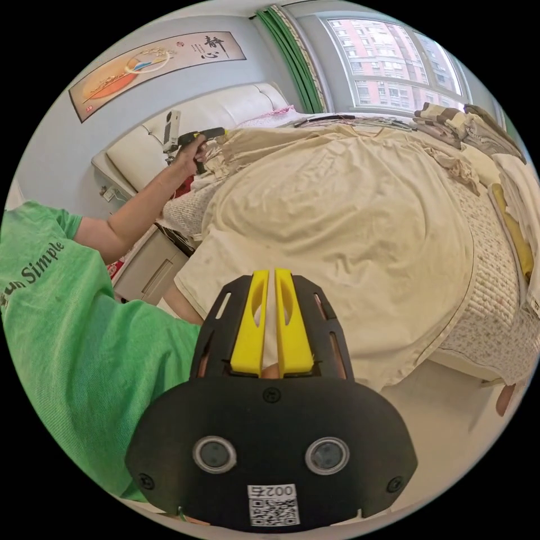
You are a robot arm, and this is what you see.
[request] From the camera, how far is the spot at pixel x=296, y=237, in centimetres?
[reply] 31.5 cm
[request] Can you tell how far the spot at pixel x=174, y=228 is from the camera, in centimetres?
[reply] 80.3 cm
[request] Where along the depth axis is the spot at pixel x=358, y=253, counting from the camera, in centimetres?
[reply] 24.0 cm
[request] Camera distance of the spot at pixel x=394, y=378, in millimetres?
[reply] 217 mm
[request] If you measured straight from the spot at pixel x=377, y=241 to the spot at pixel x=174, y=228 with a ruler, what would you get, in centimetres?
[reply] 96.8 cm
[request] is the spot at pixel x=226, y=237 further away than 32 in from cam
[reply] nope
